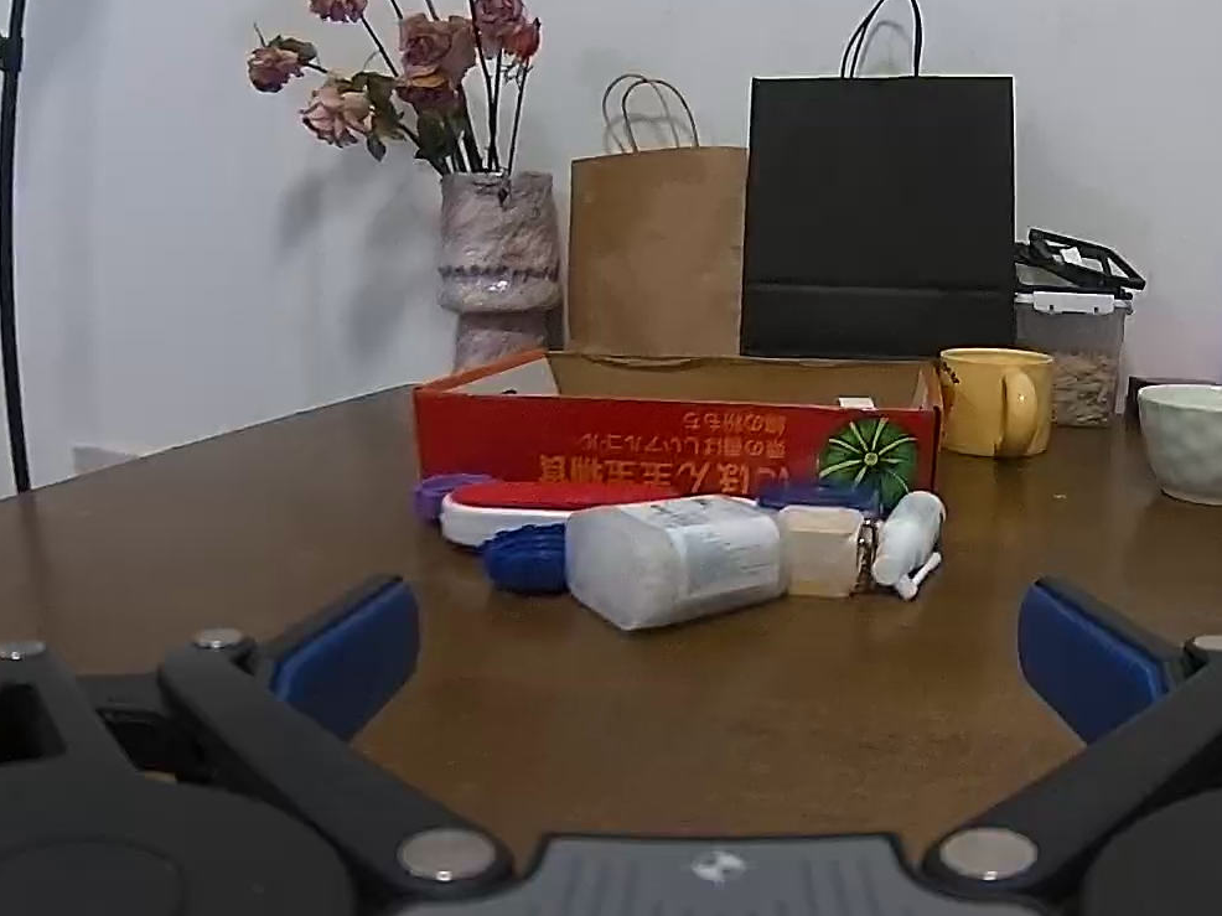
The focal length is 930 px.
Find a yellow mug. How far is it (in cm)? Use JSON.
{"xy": [992, 392], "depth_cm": 69.8}
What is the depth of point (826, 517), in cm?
44.3
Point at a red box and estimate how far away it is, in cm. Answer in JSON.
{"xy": [730, 425], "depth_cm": 53.8}
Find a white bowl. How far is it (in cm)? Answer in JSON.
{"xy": [1218, 443], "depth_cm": 53.1}
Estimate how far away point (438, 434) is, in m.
0.569
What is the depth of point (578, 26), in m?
1.006
